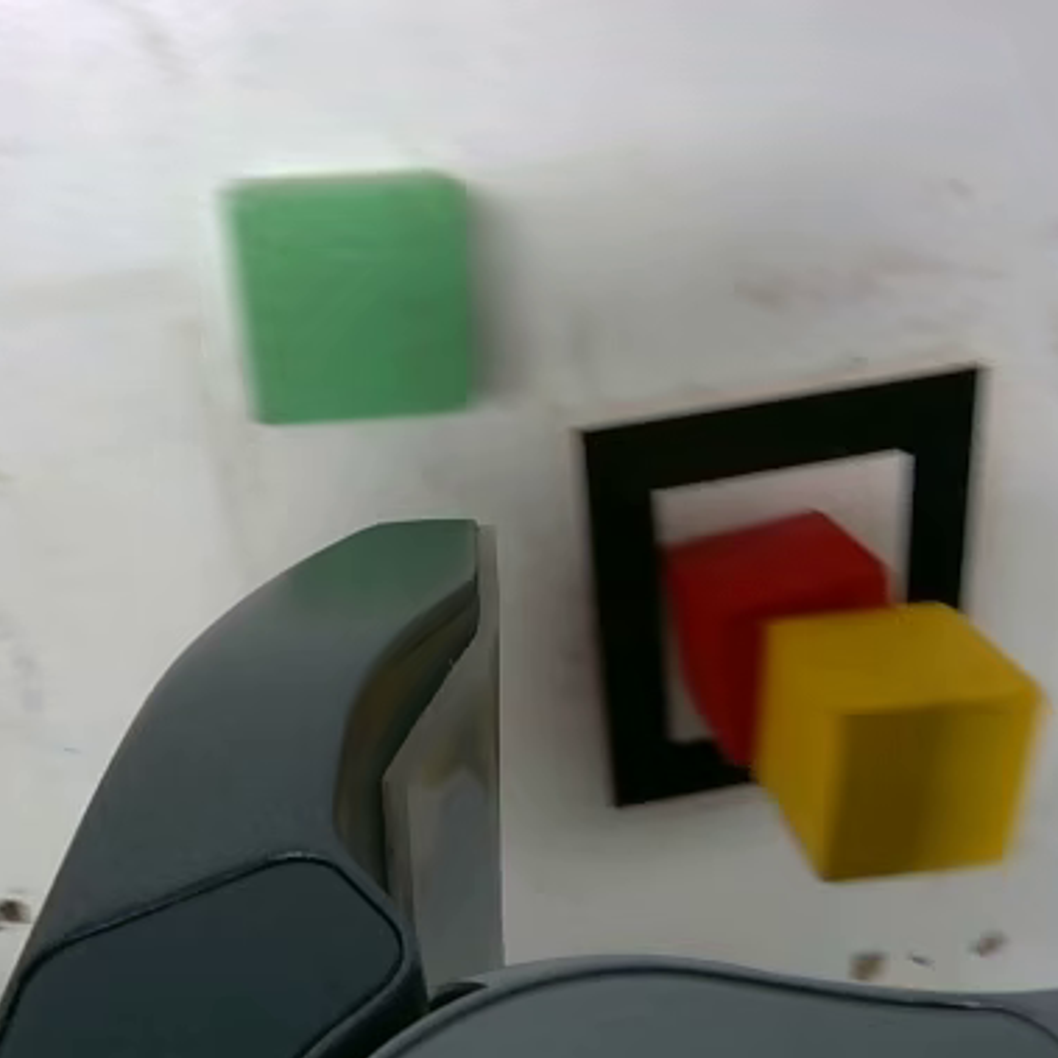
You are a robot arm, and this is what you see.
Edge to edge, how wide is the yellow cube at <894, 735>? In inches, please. Approximately 2.1 in.
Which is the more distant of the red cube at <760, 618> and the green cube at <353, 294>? The red cube is further.
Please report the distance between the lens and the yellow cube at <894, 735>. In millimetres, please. That's 198 mm.
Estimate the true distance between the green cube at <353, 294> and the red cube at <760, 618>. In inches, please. Approximately 4.2 in.
